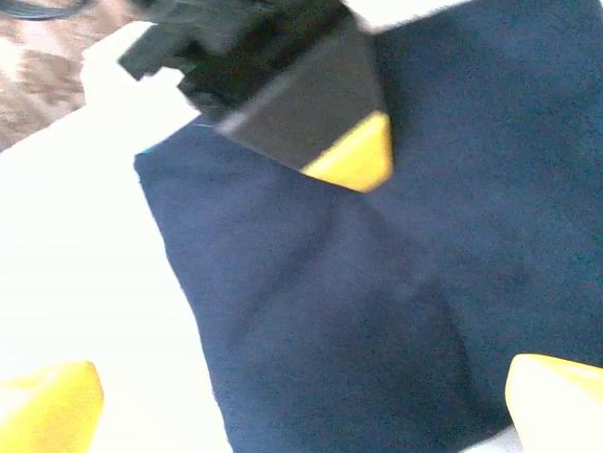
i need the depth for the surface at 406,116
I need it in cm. 17.9
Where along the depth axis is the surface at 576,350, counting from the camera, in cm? 16.0
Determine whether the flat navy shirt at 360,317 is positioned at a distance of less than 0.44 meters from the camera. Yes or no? Yes.
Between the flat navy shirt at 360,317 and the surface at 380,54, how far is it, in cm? 11.7
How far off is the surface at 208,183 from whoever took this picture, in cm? 19.8
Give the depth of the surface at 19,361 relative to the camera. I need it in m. 0.276
